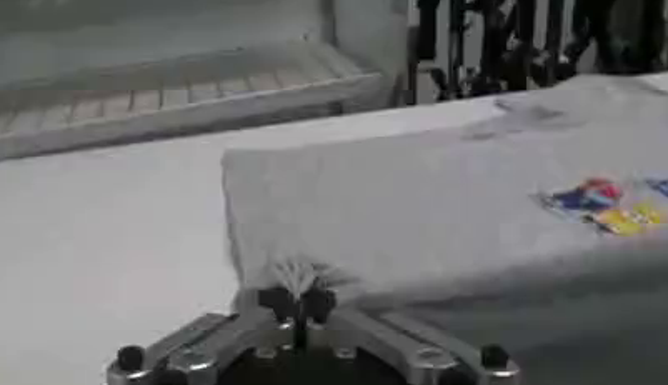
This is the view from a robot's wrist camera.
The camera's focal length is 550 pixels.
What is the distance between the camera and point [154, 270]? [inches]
16.6 inches
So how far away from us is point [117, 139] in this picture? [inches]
38.8 inches
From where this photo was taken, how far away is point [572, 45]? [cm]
145.6 centimetres
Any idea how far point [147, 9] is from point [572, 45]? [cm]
106.1 centimetres
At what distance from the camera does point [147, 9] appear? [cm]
123.0 centimetres
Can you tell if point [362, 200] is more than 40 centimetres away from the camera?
Yes
